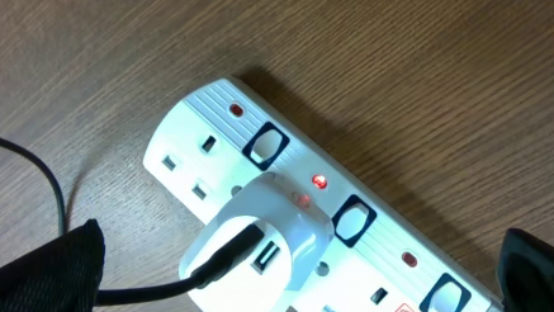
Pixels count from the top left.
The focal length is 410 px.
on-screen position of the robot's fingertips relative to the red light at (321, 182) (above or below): Below.
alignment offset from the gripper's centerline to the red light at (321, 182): Right by 9 millimetres and down by 49 millimetres.
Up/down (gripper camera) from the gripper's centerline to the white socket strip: Down.
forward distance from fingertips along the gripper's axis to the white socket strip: 64 millimetres.
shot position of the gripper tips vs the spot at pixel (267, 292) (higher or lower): Higher.
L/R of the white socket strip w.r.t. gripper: Right.
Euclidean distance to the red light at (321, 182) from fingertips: 104 millimetres.
